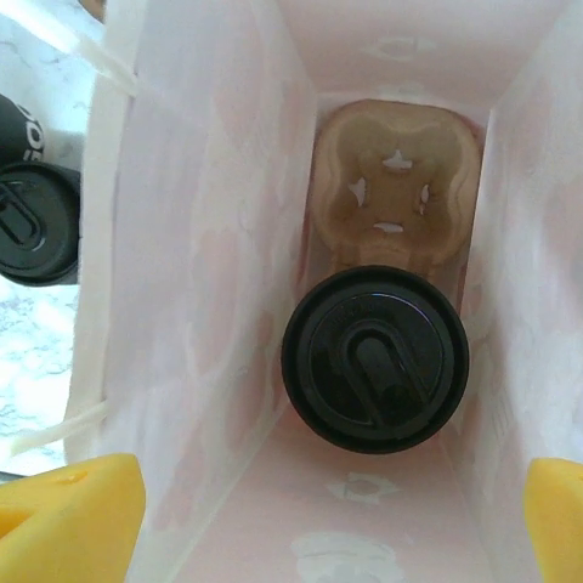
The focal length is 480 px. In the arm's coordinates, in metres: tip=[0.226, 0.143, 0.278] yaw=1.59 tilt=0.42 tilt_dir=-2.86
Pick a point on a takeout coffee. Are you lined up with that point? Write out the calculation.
Takeout coffee: at (375, 357)
Going straight down, the gripper lands at: (365, 370)
Error right in the picture ~ 0.005 m
Error up in the picture ~ 0.006 m
Picture right, in the arm's axes = (cos(yaw), sin(yaw)) = (cos(1.59), sin(1.59)) = (-0.019, 1.000)
Picture up, in the arm's axes = (-sin(yaw), cos(yaw)) = (-1.000, -0.019)
Move = error right * picture right + error up * picture up = 0.005 * (-0.019, 1.000) + 0.006 * (-1.000, -0.019) = (-0.006, 0.005) m
New position = tip + move = (0.226, 0.143) + (-0.006, 0.005) = (0.220, 0.148) m
Length of the move = sqrt((-0.006)**2 + 0.005**2) = 0.008 m
Lined up (within 0.02 m)? 0.008 < 0.02, so yes
